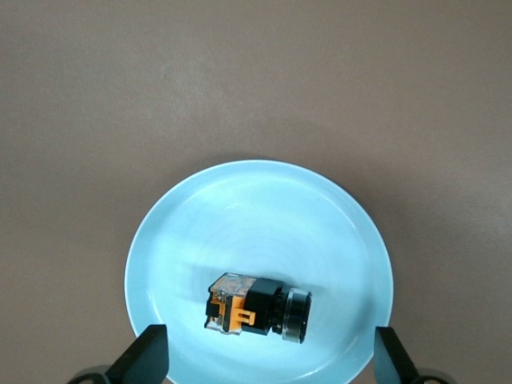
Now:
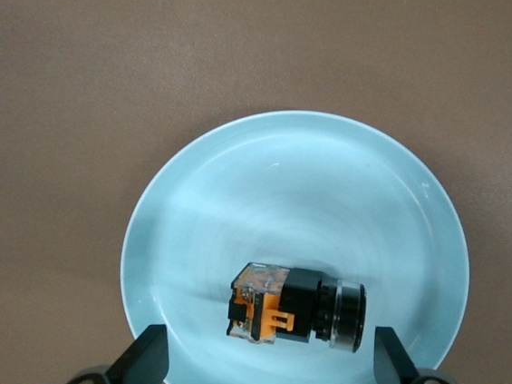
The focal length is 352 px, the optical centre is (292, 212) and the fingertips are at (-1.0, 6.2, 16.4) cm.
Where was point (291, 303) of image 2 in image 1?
[253, 304]
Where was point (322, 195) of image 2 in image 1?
[282, 222]
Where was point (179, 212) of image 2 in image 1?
[172, 232]
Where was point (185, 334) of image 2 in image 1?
[172, 326]
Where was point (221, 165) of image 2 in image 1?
[204, 198]
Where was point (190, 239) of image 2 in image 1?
[180, 253]
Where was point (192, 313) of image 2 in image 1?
[178, 310]
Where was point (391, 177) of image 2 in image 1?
[336, 210]
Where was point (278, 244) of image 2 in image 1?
[248, 259]
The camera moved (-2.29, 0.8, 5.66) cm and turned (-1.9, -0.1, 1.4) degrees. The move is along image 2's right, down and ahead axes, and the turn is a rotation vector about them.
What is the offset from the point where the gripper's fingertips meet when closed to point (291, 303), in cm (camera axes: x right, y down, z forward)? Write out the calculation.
Same point in image 1: (253, 304)
Lens distortion: small
With the camera's turn undone = (253, 304) rotated by (1.9, 0.1, -1.4) degrees = (256, 293)
Parallax in x = 256 - 291 = -35 px
Pixels from centre = 256 - 292 = -36 px
Depth = (focal length × move right - pixels from centre × move ahead) / parallax = (352 × (-2.29) - (-36) × 5.66) / (-35) = (-806.08 - (-203.76)) / (-35) = -602.32 / (-35) = 17.2 cm
Right of the camera = (x - centre x) × depth / focal length = (291 - 292) × 17.2 / 352 = 0.0 cm
Down from the camera = (y - centre y) × depth / focal length = (303 - 212) × 17.2 / 352 = 4.4 cm
Offset = (right, down, depth) - fingertips = (0.0, 4.4, 17.2) - (-1.0, 6.2, 16.4) = (1.0, -1.8, 0.8) cm
Between the fingers? maybe
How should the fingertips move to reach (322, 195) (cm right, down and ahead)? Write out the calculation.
Same point in image 1: (282, 222)
Lens distortion: small
With the camera's turn undone = (282, 222) rotated by (1.9, 0.1, -1.4) degrees = (283, 211)
Parallax in x = 283 - 322 = -39 px
Pixels from centre = 283 - 292 = -9 px
Depth = (focal length × move right - pixels from centre × move ahead) / parallax = (352 × (-2.29) - (-9) × 5.66) / (-39) = (-806.08 - (-50.94)) / (-39) = -755.14 / (-39) = 19.4 cm
Right of the camera = (x - centre x) × depth / focal length = (322 - 292) × 19.4 / 352 = 1.7 cm
Down from the camera = (y - centre y) × depth / focal length = (195 - 212) × 19.4 / 352 = -0.9 cm
Offset = (right, down, depth) - fingertips = (1.7, -0.9, 19.4) - (-1.0, 6.2, 16.4) = (2.7, -7.1, 3.0) cm
Between the fingers? no
